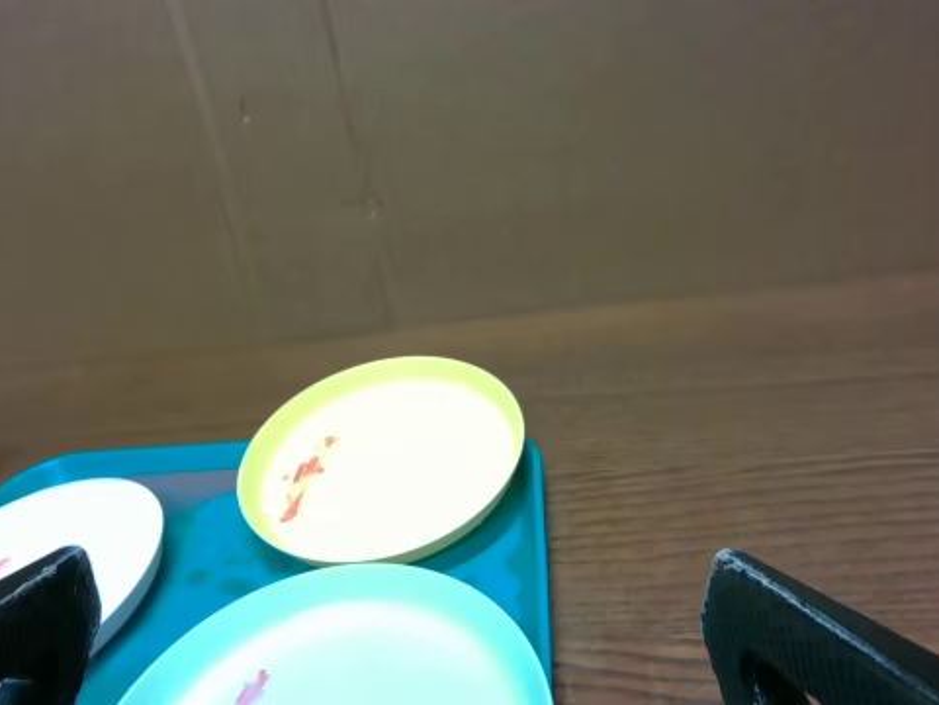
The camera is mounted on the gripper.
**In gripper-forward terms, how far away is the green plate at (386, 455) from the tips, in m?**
0.286

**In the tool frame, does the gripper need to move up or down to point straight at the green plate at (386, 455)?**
down

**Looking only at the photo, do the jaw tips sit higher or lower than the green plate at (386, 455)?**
lower

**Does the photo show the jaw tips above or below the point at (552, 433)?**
below

